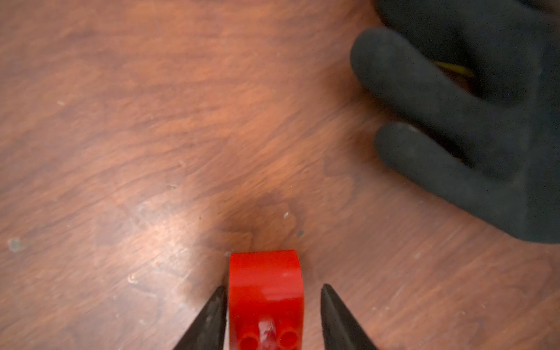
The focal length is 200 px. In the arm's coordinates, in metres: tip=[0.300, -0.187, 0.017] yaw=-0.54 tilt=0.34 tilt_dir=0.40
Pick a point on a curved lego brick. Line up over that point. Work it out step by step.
Curved lego brick: pixel (263, 273)
Going straight down, the gripper lands at: (276, 291)
Offset right in the image ~ -0.008 m
Offset up in the image ~ 0.016 m
Image right, in the arm's axes = (cos(yaw), sin(yaw)) = (cos(-0.54), sin(-0.54)) = (0.858, -0.514)
Image up, in the arm's axes = (-sin(yaw), cos(yaw)) = (0.514, 0.858)
Move = offset right * image right + offset up * image up = -0.008 * (0.858, -0.514) + 0.016 * (0.514, 0.858) = (0.001, 0.018) m
Goal = tip + move = (0.300, -0.187) + (0.001, 0.018) = (0.301, -0.169) m
Distance to move = sqrt(0.001**2 + 0.018**2) = 0.018 m
Lined up before moving (within 0.02 m)? 0.018 < 0.02, so yes
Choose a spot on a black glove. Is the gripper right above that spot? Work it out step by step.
Black glove: pixel (470, 121)
Going straight down, the gripper lands at: (276, 291)
Offset right in the image ~ 0.075 m
Offset up in the image ~ 0.074 m
Image right, in the arm's axes = (cos(yaw), sin(yaw)) = (cos(-0.54), sin(-0.54)) = (0.858, -0.514)
Image up, in the arm's axes = (-sin(yaw), cos(yaw)) = (0.514, 0.858)
Move = offset right * image right + offset up * image up = 0.075 * (0.858, -0.514) + 0.074 * (0.514, 0.858) = (0.102, 0.025) m
Goal = tip + move = (0.300, -0.187) + (0.102, 0.025) = (0.402, -0.162) m
Distance to move = sqrt(0.102**2 + 0.025**2) = 0.105 m
Lined up (within 0.02 m)? 0.105 >= 0.02, so no
